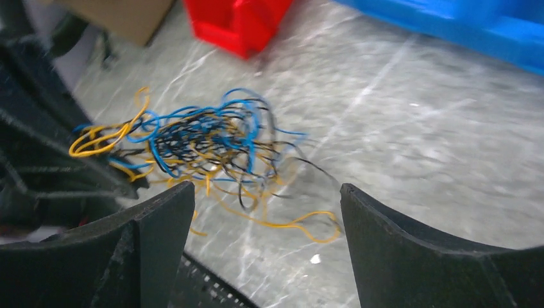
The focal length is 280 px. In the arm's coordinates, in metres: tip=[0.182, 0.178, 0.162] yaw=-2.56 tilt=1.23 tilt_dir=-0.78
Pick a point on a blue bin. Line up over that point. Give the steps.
Blue bin: pixel (495, 27)
Where the gripper would land: (348, 211)
Offset right in the picture ≈ 0.135 m
Offset up in the picture ≈ 0.123 m
Picture right, in the arm's axes = (cos(yaw), sin(yaw)) = (cos(-2.56), sin(-2.56)) = (-0.836, -0.549)
Picture up, in the arm's axes = (-sin(yaw), cos(yaw)) = (0.549, -0.836)
Move = offset right × picture right + offset up × picture up = 0.135 × (-0.836, -0.549) + 0.123 × (0.549, -0.836) = (-0.045, -0.177) m
New position = tip + move = (0.182, 0.178) + (-0.045, -0.177) = (0.137, 0.001) m
Distance to move = √((-0.045)² + (-0.177)²) = 0.183 m
Lined up already (within 0.02 m)? 0.183 ≥ 0.02, so no
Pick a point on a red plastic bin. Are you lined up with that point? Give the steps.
Red plastic bin: pixel (240, 16)
Where the gripper would land: (348, 211)
Offset right in the picture ≈ -0.089 m
Offset up in the picture ≈ 0.220 m
Picture right, in the arm's axes = (cos(yaw), sin(yaw)) = (cos(-2.56), sin(-2.56)) = (-0.836, -0.549)
Picture up, in the arm's axes = (-sin(yaw), cos(yaw)) = (0.549, -0.836)
Move = offset right × picture right + offset up × picture up = -0.089 × (-0.836, -0.549) + 0.220 × (0.549, -0.836) = (0.195, -0.135) m
New position = tip + move = (0.182, 0.178) + (0.195, -0.135) = (0.377, 0.043) m
Distance to move = √(0.195² + (-0.135)²) = 0.237 m
Lined up (within 0.02 m)? 0.237 ≥ 0.02, so no
